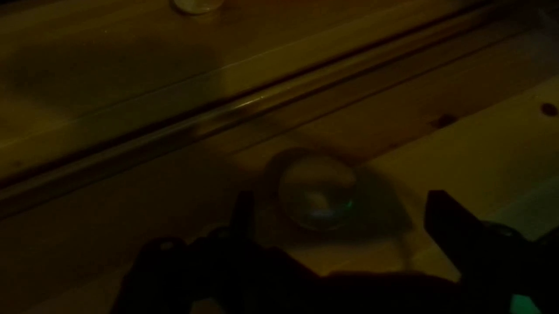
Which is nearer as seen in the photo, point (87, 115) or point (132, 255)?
point (132, 255)

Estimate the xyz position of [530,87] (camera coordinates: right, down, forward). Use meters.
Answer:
(0.183, -0.053, 0.236)

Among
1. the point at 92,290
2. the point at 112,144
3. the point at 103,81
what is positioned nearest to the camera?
the point at 92,290

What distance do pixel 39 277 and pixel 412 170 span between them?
21.9cm

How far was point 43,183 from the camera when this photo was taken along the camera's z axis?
20.5cm

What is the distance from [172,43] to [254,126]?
11.5cm

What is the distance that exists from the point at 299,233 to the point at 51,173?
0.545 ft

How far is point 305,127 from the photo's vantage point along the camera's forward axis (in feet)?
0.740

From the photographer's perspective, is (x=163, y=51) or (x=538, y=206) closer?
(x=538, y=206)

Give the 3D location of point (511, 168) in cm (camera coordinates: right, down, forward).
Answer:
(14.0, 0.6, 19.5)

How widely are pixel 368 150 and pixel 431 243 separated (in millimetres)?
69

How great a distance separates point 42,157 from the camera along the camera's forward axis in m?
0.221

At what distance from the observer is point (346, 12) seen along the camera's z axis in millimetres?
293

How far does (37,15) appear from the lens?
296 mm

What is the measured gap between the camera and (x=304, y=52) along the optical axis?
268mm

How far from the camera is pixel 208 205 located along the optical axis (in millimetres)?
193

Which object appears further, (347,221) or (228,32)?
(228,32)

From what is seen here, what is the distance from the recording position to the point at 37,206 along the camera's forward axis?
19.9 centimetres

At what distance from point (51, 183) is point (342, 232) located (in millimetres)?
185

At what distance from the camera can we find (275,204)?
0.615 feet

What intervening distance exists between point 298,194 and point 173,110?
0.405 feet

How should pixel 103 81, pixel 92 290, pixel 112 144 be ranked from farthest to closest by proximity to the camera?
pixel 103 81
pixel 112 144
pixel 92 290

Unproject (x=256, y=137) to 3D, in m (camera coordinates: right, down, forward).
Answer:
(-0.018, -0.015, 0.222)
